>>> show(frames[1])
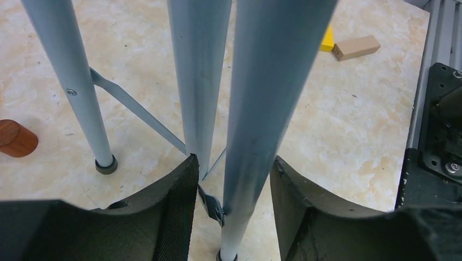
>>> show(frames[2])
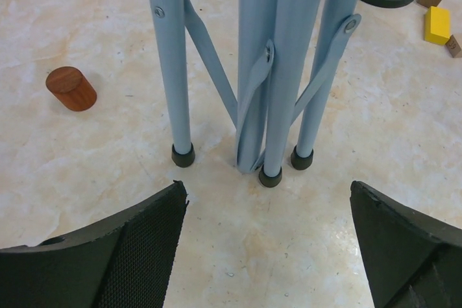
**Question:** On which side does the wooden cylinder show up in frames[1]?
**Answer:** left

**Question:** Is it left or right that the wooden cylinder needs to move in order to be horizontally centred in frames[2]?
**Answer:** right

